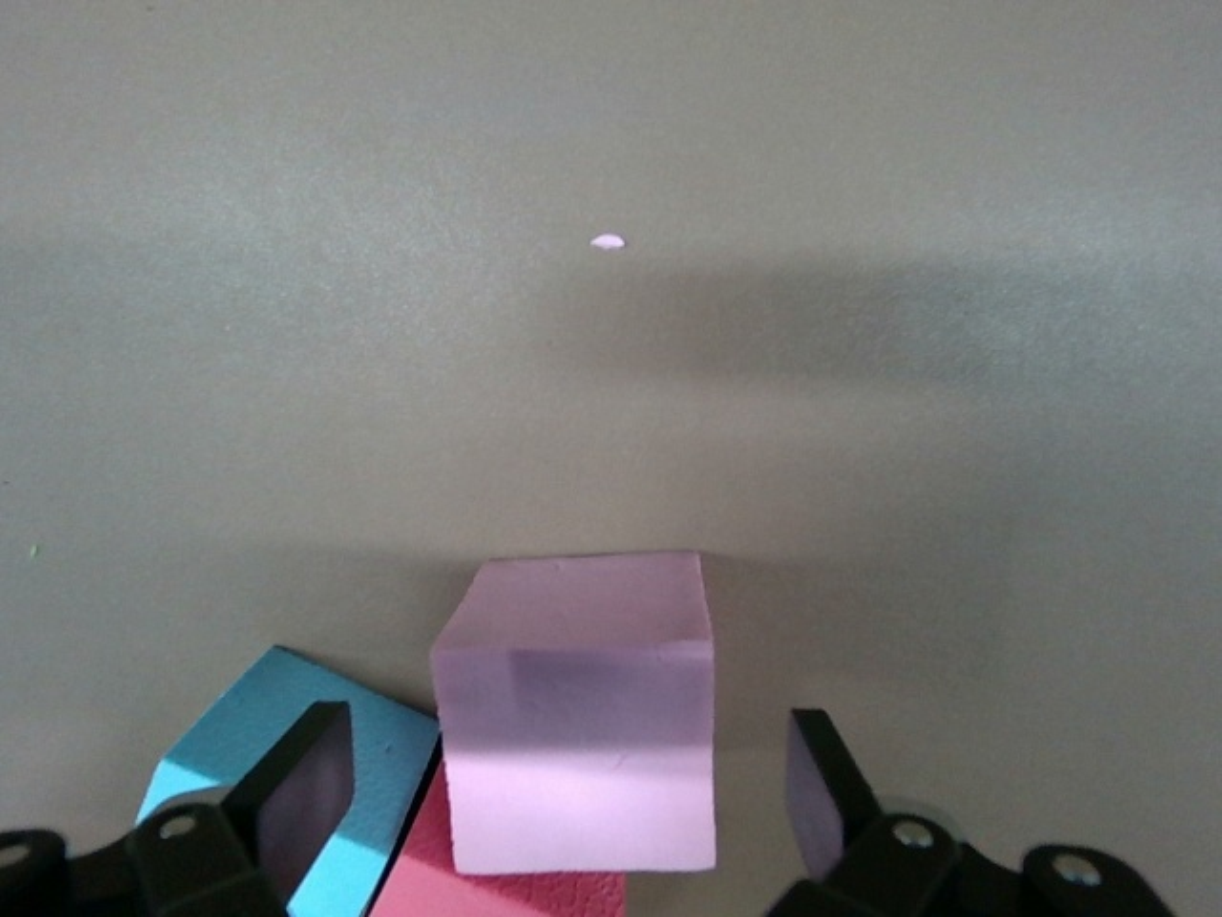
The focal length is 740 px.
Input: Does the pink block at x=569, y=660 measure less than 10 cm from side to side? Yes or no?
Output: Yes.
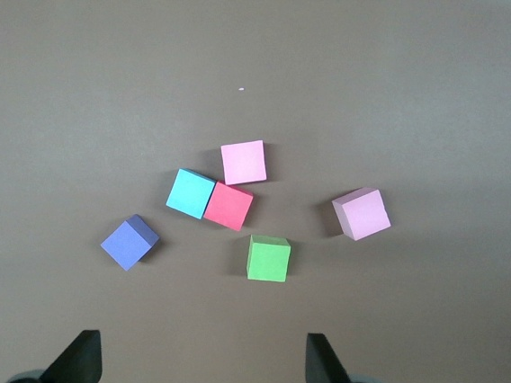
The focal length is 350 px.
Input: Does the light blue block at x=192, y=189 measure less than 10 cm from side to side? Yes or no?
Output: Yes.
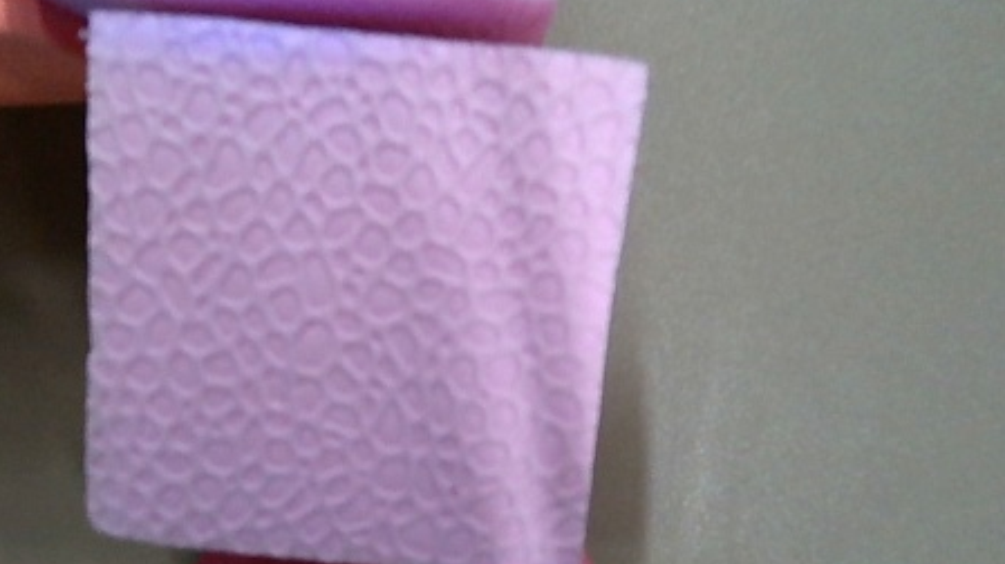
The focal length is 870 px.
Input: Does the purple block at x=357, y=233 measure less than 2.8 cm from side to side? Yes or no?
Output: No.
